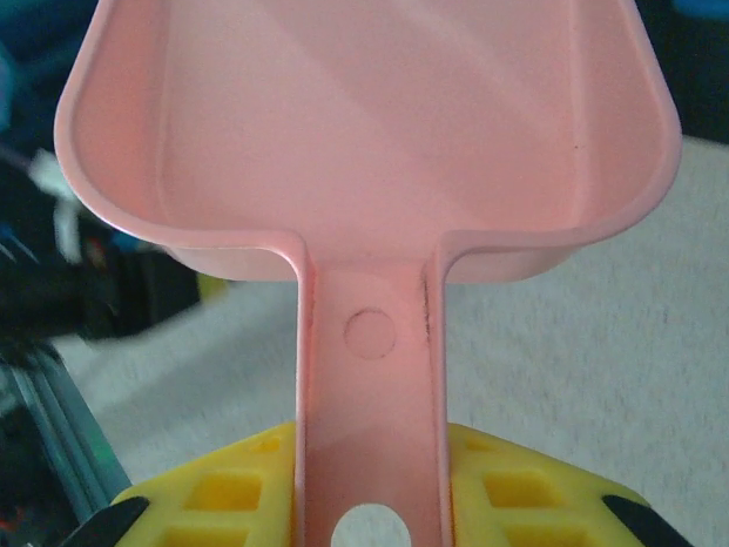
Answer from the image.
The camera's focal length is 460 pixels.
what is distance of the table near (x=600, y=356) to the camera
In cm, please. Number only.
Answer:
40.7
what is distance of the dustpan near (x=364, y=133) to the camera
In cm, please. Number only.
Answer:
13.3
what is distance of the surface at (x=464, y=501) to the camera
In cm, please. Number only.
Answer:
6.7
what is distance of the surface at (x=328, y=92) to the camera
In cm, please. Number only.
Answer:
13.7
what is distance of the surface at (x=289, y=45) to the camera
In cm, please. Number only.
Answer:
14.2
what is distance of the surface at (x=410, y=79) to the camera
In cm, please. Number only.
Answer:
13.8
